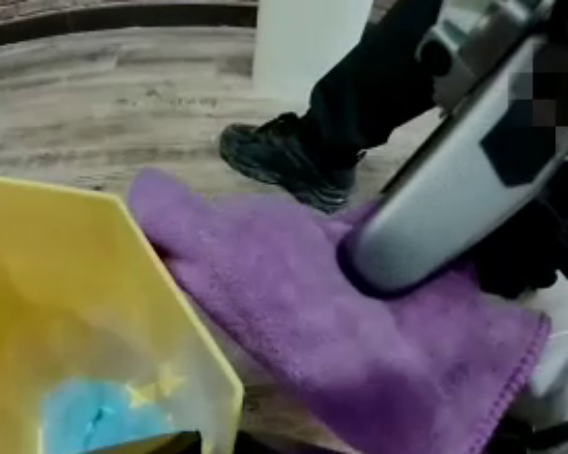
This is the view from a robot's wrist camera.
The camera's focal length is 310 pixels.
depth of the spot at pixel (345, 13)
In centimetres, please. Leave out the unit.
72.4
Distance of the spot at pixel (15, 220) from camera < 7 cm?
No.
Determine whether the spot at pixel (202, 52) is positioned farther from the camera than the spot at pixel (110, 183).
Yes.
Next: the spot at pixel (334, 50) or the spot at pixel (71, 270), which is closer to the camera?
spot at pixel (71, 270)
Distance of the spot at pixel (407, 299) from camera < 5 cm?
No.
